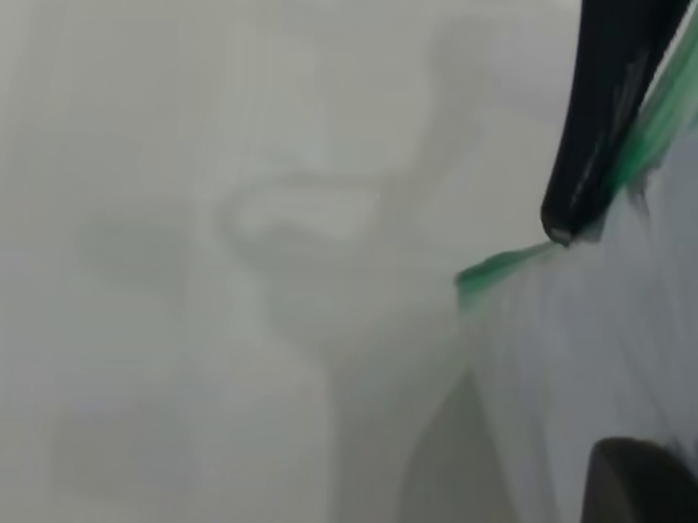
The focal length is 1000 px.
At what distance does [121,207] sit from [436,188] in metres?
0.128

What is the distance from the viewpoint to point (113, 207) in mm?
394

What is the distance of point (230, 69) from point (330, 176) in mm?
73

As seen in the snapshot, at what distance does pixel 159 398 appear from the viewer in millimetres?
347

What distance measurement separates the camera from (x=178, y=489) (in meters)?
0.327

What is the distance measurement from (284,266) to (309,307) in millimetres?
22

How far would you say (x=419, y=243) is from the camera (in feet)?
1.290

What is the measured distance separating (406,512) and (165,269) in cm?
13.0

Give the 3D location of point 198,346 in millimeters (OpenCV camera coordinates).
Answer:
(-55, 31, 361)

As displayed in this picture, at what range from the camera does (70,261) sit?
378 millimetres

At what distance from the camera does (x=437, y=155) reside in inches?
16.59

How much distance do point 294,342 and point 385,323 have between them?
0.035 m

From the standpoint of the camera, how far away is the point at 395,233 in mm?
394

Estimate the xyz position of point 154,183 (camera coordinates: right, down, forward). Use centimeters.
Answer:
(-7.9, -3.2, 40.3)

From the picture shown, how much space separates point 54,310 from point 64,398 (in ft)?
0.122

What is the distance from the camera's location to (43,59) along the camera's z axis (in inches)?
17.04

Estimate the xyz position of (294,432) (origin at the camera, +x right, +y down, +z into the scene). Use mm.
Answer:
(-19, 59, 340)

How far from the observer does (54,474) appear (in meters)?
0.328
